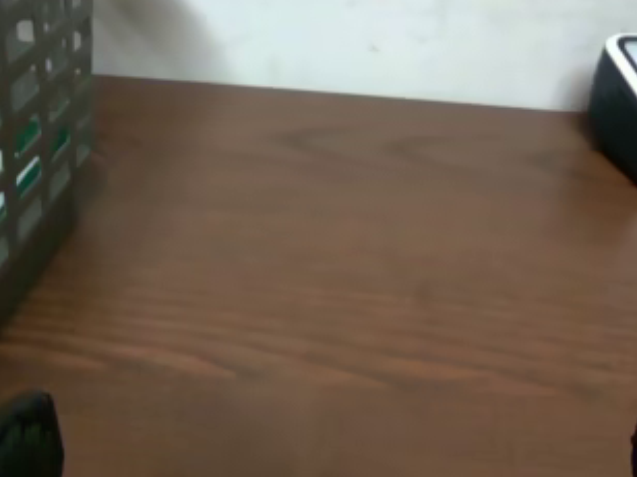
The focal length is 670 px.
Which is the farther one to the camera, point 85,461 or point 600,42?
point 600,42

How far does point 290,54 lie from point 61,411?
0.391 m

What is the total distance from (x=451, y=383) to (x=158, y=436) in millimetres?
138

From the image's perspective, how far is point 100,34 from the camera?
23.63 inches

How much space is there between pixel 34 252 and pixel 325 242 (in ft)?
0.544

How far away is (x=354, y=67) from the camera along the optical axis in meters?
0.602

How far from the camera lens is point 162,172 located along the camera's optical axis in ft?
1.569

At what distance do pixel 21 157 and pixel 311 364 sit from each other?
16.7 cm

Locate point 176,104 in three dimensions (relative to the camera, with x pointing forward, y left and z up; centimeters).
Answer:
(57.4, 12.1, 11.6)

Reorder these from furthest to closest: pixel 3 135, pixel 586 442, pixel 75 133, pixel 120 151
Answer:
pixel 120 151, pixel 75 133, pixel 586 442, pixel 3 135

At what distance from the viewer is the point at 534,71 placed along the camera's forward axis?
592 millimetres

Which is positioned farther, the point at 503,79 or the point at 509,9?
the point at 503,79

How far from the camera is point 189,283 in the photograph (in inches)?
15.03

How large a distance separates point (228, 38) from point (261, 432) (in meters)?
0.398

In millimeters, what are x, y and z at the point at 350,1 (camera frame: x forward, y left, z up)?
(568, -28, 206)

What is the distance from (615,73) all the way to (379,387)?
33.5 centimetres

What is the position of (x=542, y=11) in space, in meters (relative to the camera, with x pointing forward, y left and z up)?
(0.561, -0.194, 0.197)

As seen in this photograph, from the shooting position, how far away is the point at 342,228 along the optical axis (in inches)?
17.09

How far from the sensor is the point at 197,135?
529mm

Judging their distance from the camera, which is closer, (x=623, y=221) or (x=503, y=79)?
(x=623, y=221)

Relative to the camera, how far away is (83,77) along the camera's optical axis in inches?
14.97

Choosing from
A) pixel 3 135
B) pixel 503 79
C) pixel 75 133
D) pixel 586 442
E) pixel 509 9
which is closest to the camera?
pixel 3 135

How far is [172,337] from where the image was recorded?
34.6cm
